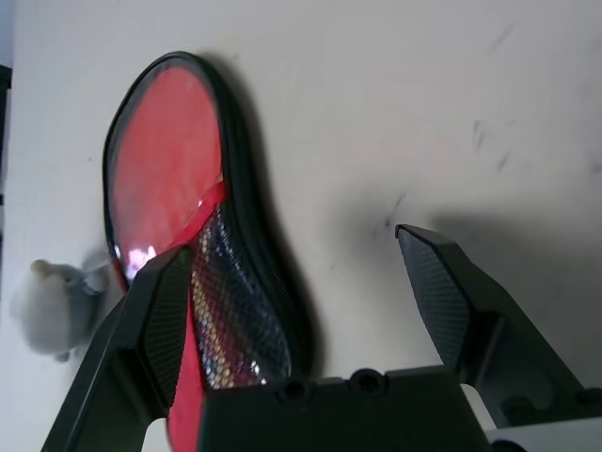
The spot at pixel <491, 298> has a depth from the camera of 3.3 inches.
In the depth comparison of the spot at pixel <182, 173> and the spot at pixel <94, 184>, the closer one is the spot at pixel <182, 173>.
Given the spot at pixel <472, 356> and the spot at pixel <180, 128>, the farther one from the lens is the spot at pixel <180, 128>.
